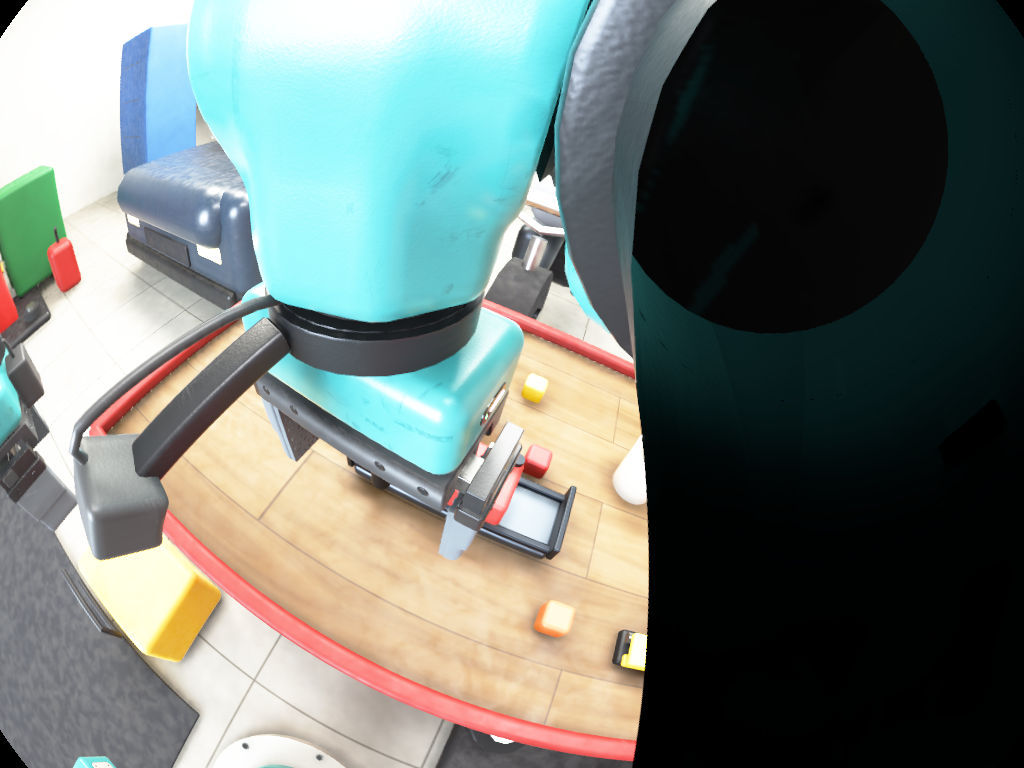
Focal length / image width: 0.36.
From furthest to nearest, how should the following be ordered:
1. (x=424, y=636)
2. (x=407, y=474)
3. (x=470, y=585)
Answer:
1. (x=470, y=585)
2. (x=424, y=636)
3. (x=407, y=474)

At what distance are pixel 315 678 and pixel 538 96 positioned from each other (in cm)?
140.0

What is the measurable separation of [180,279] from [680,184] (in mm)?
2591

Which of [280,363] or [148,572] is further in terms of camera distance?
[148,572]

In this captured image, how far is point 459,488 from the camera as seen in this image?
0.13m

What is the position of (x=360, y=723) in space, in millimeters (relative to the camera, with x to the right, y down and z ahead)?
(-473, 1060, 749)

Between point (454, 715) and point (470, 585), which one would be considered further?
point (470, 585)

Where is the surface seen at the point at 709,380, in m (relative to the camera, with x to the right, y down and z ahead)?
(0.024, 0.000, 0.042)

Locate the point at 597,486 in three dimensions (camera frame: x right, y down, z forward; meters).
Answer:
(0.144, 0.173, 0.602)

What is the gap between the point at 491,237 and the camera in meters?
0.08

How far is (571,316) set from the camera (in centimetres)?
276.2

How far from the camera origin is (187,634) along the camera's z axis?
66.8 centimetres

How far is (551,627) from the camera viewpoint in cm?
38.1

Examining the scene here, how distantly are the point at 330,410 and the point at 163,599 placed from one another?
4.090 feet

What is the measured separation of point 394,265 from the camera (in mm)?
69

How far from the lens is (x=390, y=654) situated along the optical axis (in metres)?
0.34

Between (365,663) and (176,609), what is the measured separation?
0.95 metres

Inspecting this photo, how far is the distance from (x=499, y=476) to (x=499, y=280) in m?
1.36

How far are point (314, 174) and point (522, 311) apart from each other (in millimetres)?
1346

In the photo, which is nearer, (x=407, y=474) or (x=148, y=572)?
(x=407, y=474)

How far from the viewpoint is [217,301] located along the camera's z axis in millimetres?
1527

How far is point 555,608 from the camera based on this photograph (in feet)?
1.31

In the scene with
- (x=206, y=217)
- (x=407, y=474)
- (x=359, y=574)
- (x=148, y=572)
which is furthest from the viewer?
(x=206, y=217)
